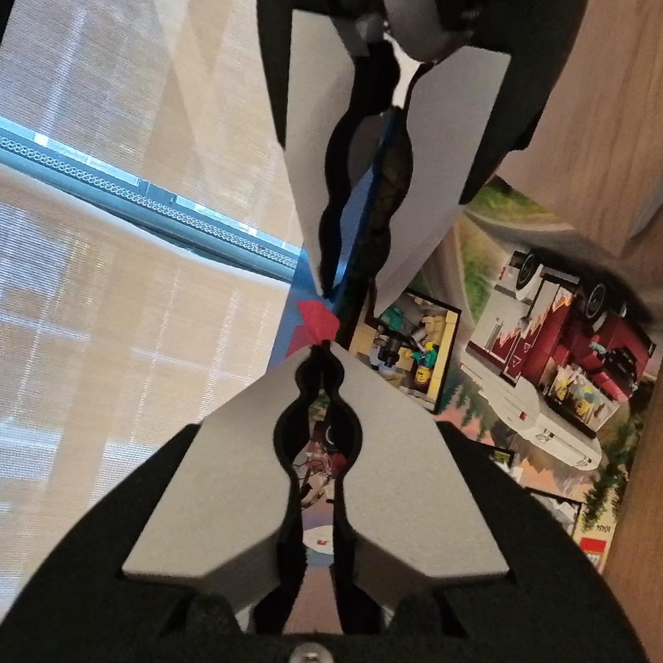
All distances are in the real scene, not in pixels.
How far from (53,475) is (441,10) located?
1.974 ft

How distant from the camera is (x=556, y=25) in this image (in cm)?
11.8

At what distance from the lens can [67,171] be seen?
0.532 m

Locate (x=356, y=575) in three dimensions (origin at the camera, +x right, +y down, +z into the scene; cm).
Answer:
(0.4, 4.5, 6.8)

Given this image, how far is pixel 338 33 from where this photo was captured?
0.458 feet

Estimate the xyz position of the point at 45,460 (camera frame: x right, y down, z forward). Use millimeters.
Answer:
(-364, 169, 492)

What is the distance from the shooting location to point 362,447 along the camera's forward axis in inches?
3.39

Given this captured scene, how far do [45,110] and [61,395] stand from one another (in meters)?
0.345

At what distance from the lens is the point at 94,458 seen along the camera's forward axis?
51.6 cm

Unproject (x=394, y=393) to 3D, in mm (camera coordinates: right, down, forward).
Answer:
(16, 17, 104)

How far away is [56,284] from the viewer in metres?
0.515

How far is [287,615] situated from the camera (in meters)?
0.207

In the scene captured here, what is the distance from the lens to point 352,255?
0.633 ft

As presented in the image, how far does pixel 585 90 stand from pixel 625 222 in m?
0.176

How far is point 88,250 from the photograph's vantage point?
1.754 ft

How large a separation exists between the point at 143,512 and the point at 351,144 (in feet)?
0.510
